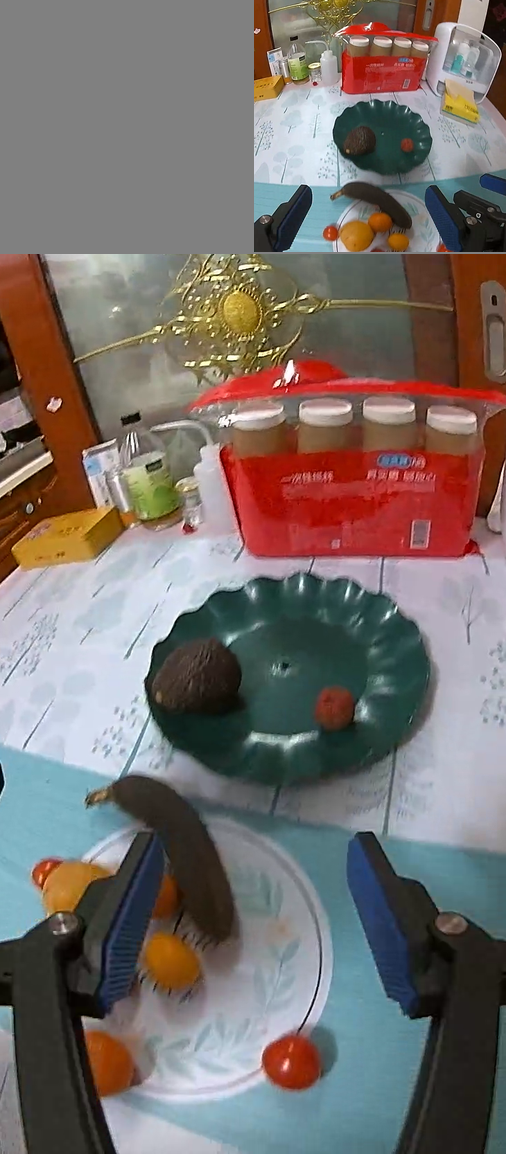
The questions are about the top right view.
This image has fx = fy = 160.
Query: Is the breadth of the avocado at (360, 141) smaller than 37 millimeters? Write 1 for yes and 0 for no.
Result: 0
